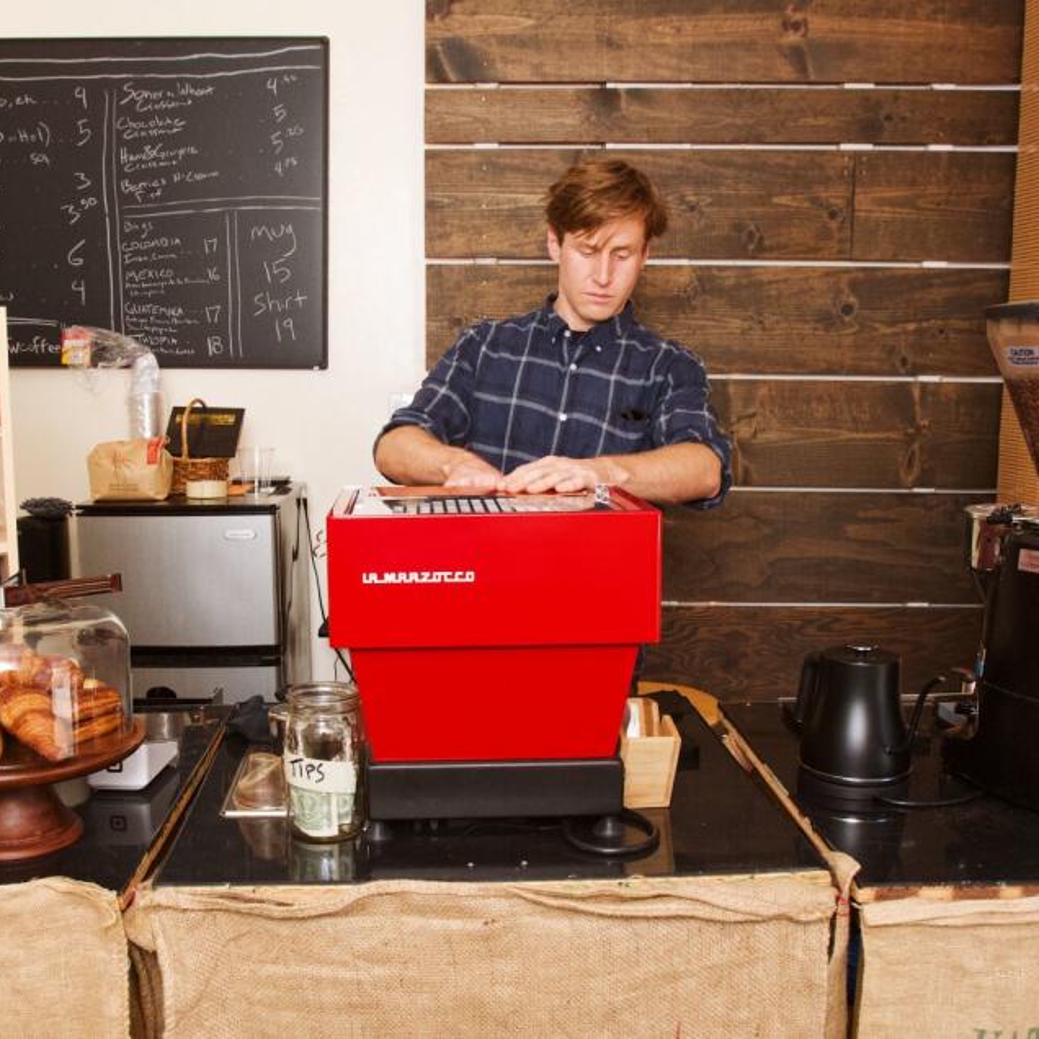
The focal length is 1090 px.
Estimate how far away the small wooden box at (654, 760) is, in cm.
126.0
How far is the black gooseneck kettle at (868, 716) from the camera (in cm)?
135.4
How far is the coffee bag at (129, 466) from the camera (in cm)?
279.3
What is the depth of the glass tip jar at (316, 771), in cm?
117.9
